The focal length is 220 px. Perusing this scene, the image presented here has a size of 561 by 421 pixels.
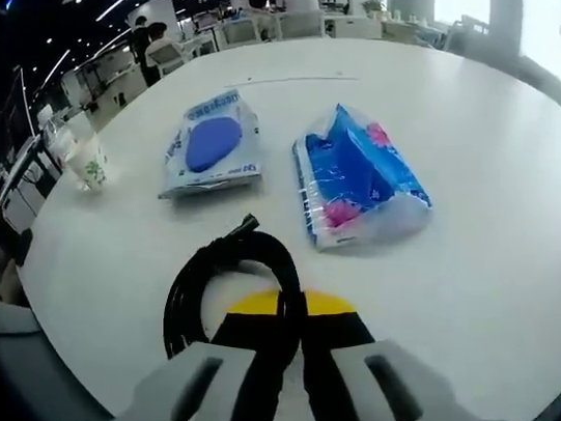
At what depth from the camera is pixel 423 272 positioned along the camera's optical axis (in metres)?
0.131

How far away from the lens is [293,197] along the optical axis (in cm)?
19.6

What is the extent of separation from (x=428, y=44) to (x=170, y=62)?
3142 mm

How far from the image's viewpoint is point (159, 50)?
183.8 centimetres

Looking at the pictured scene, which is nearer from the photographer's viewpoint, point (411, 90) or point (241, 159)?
point (241, 159)

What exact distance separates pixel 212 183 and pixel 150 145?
21.4 centimetres

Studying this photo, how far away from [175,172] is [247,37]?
2465 mm

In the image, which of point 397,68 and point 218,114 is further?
point 397,68

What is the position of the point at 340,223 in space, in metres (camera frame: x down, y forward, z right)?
(0.010, 0.159, 0.045)

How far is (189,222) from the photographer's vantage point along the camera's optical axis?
0.198m

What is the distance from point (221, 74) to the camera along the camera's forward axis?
510mm

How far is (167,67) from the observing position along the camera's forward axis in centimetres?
213.1

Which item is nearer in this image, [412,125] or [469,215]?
[469,215]

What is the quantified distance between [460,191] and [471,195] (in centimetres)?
1.4

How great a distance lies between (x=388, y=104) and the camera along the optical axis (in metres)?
0.281

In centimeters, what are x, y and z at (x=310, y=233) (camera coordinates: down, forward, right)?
(1.8, 16.8, 2.3)

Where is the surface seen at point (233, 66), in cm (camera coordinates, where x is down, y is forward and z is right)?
(-42.6, 54.4, -14.6)

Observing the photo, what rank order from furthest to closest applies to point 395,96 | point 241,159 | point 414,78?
1. point 414,78
2. point 395,96
3. point 241,159

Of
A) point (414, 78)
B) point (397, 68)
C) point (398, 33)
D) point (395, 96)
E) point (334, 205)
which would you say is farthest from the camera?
point (398, 33)

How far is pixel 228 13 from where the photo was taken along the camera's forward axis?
2147 millimetres

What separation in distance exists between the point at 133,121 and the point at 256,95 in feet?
1.122

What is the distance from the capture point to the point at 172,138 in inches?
12.38

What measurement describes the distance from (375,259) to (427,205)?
0.057 meters
